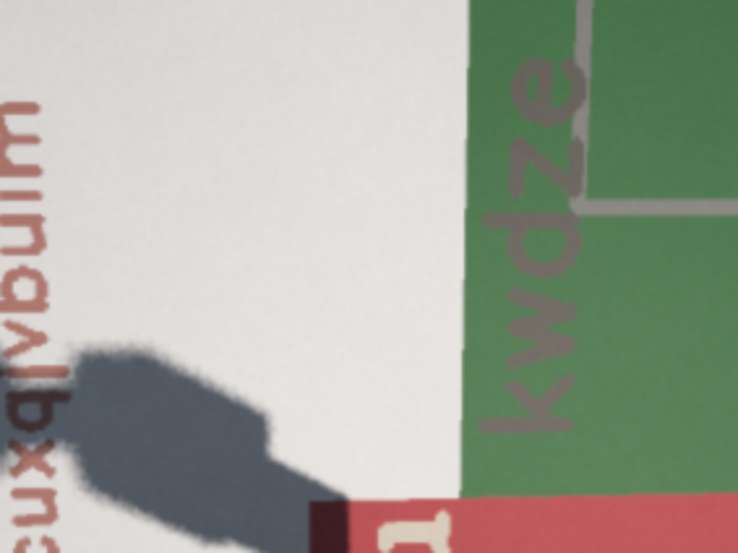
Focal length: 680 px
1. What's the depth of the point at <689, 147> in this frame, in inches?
6.8 inches
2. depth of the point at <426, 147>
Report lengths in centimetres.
16.6 centimetres
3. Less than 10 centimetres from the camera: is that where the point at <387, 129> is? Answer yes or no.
no
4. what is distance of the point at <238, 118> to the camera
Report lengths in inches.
6.3 inches
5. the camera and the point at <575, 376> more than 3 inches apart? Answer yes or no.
yes
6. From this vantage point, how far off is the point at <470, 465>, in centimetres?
17.1 centimetres
